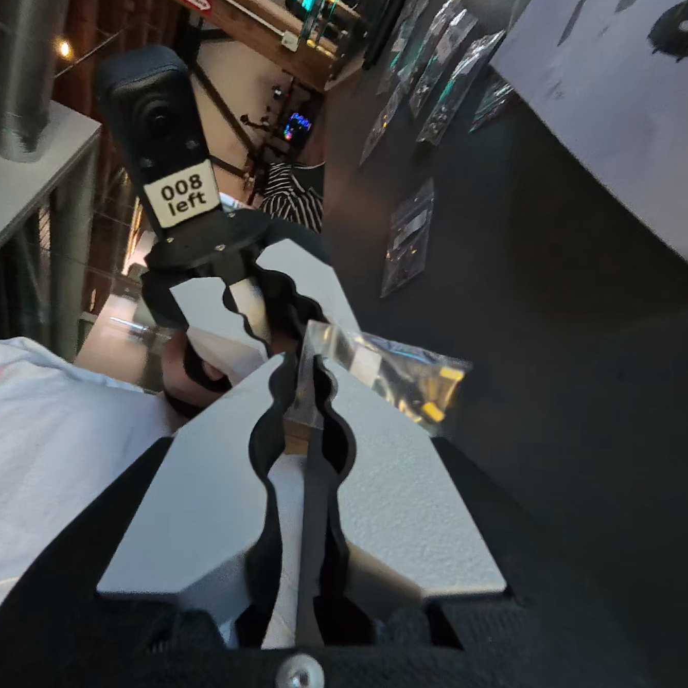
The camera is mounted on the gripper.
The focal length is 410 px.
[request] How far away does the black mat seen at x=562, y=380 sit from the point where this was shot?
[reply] The camera is 0.130 m from the black mat seen at x=562, y=380.
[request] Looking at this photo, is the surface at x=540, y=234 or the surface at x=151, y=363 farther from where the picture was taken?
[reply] That would be the surface at x=151, y=363.
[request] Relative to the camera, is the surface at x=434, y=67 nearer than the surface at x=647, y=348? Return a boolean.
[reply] false
